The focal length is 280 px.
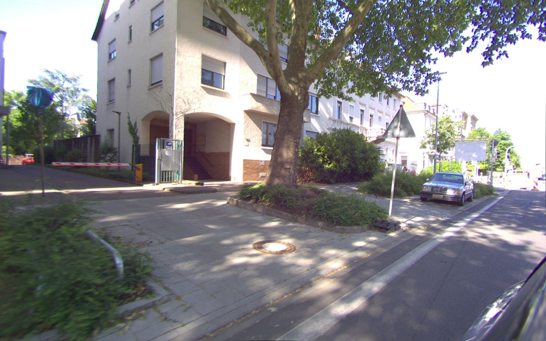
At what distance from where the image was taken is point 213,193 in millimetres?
11277

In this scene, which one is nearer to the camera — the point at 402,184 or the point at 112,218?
the point at 112,218

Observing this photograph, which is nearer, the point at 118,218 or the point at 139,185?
the point at 118,218

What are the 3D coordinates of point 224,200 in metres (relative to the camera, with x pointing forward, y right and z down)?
(9.62, -1.52, 1.08)

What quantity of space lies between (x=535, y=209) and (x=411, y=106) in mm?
44172

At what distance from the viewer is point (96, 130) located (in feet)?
80.1

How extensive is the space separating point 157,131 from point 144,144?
7.35 ft

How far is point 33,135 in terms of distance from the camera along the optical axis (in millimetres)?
41731

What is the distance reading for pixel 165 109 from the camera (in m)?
15.9

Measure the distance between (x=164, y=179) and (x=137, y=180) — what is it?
2426mm

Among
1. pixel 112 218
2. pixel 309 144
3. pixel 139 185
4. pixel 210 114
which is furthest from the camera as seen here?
pixel 309 144

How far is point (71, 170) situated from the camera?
23.1m

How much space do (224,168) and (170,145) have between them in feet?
19.8

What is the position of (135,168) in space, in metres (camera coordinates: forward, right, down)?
(14.80, -7.02, 0.07)

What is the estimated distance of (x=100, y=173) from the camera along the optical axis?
18.7 m

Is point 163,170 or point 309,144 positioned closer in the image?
point 163,170

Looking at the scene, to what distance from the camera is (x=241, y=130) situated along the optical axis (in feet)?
59.7

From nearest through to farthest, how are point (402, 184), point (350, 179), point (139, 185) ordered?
1. point (139, 185)
2. point (402, 184)
3. point (350, 179)

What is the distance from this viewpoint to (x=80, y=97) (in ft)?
155

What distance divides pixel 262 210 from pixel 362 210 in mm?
2675

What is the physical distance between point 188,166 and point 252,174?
479 centimetres

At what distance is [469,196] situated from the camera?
14.8 meters

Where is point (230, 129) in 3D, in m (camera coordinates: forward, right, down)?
(18.84, -2.60, -2.43)
